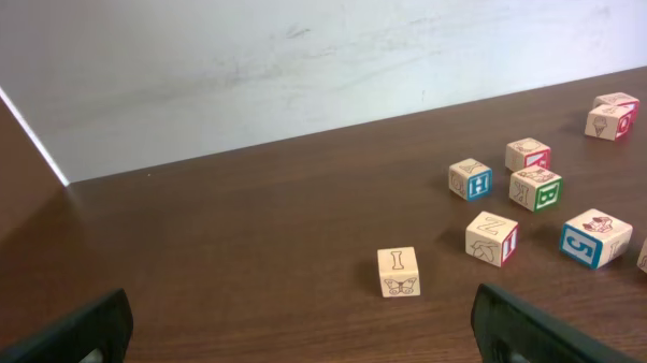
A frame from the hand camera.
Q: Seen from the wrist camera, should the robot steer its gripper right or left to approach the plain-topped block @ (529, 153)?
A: right
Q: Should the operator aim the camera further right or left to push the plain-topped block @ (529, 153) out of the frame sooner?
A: left
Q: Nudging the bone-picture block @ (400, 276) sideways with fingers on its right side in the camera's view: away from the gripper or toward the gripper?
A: toward the gripper
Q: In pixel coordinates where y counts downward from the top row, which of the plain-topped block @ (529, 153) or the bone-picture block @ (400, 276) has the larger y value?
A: the bone-picture block
